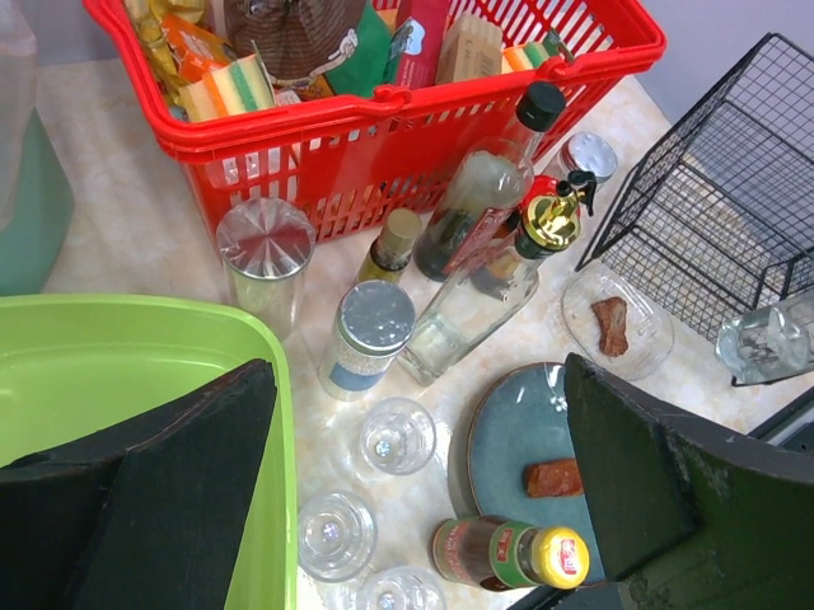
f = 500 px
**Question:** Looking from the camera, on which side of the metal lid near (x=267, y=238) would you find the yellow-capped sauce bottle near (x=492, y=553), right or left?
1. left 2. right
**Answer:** 2.

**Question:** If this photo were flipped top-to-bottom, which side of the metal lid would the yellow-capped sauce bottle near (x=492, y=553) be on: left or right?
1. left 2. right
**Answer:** 2.

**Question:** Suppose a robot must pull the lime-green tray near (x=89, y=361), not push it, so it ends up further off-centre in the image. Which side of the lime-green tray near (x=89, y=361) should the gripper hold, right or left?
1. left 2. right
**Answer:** 1.

